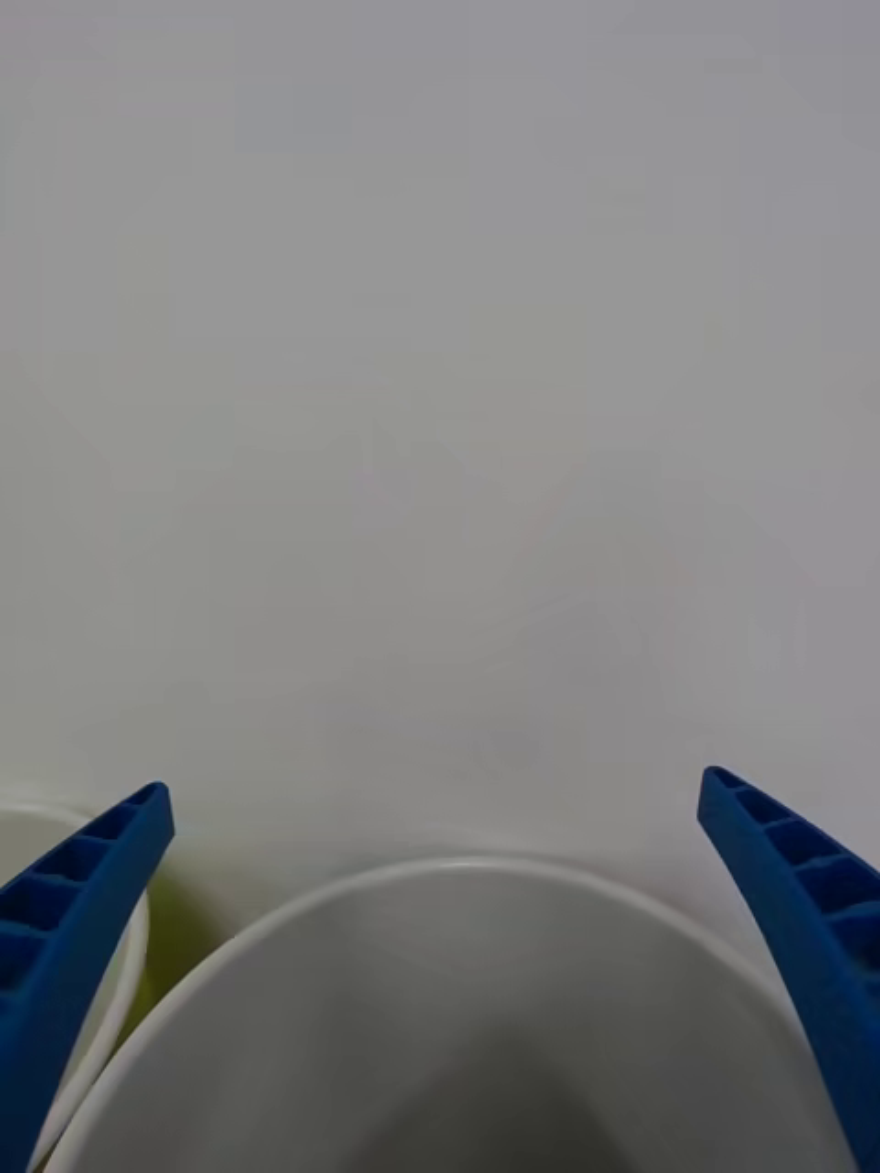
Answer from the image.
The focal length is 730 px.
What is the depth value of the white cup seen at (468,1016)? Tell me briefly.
I'd estimate 27 centimetres.
